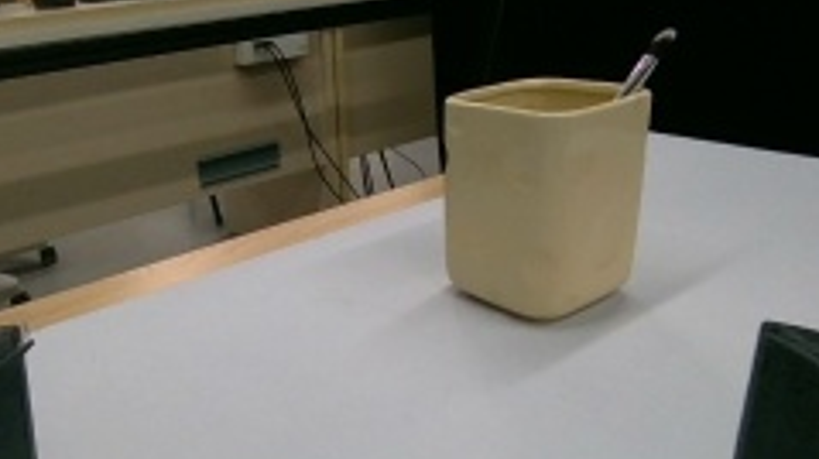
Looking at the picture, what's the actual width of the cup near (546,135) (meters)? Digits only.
0.096

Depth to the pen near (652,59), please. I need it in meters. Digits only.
0.366

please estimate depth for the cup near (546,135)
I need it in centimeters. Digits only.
34.0

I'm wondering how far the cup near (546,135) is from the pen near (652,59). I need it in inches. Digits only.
3.1

